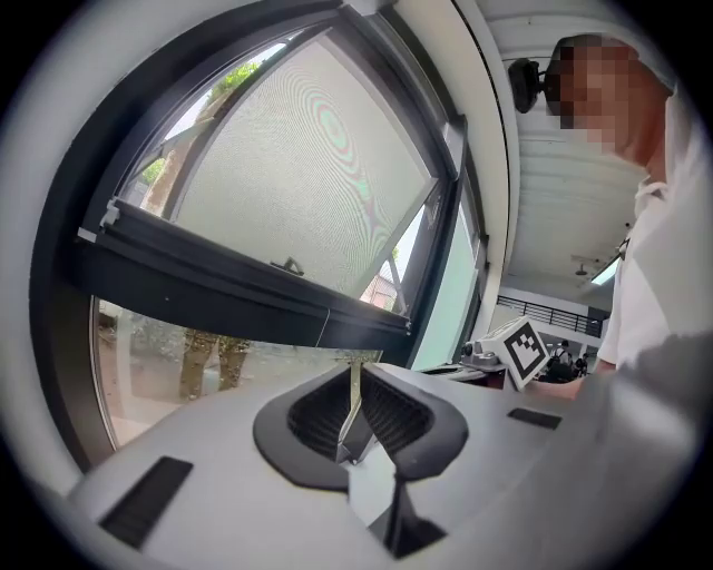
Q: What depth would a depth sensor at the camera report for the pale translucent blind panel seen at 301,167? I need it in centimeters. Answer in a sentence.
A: It's about 45.1 cm away.
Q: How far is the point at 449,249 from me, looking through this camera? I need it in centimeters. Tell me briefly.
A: About 68.9 cm.
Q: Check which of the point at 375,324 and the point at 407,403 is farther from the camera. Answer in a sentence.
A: The more distant is the point at 375,324.
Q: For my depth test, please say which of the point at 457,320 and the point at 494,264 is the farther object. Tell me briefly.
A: Farther: the point at 494,264
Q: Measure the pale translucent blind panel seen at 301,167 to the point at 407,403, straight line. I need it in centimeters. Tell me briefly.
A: Roughly 59.9 cm.
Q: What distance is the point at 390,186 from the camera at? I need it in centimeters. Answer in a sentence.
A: The camera is 66.4 cm from the point at 390,186.
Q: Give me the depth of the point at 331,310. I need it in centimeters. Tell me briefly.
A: 33.8 cm from the camera.
